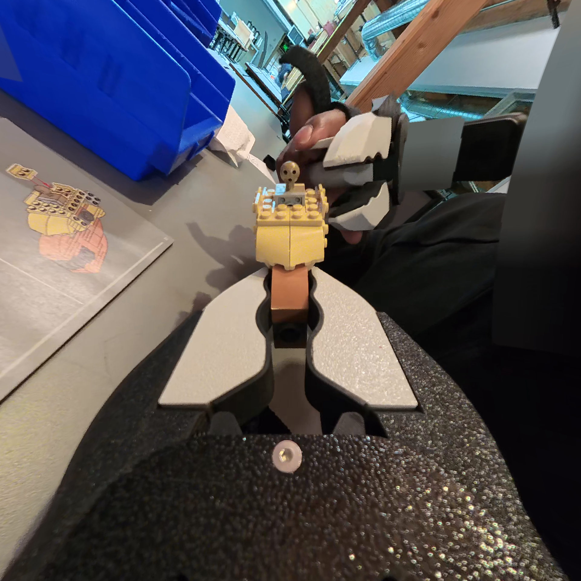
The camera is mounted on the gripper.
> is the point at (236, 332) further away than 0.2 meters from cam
No
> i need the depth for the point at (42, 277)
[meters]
Around 0.124 meters
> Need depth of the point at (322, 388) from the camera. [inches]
Around 2.7 inches
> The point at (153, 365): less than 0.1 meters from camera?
Yes
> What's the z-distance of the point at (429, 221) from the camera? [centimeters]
Around 34.0 centimeters
